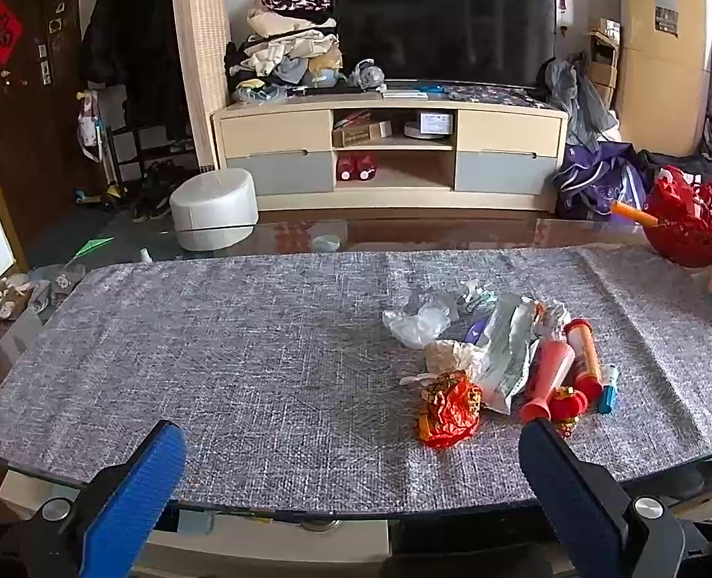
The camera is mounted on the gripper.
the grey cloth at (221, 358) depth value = 0.428 meters
